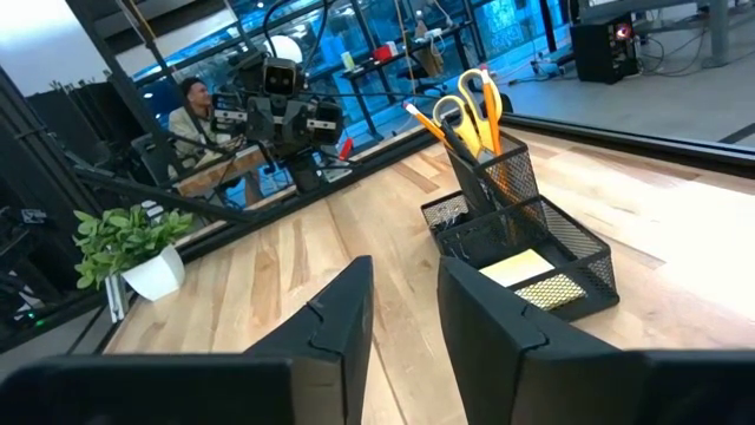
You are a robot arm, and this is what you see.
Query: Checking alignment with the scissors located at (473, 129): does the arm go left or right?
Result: right
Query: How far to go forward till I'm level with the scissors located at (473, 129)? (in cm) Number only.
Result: 31.7
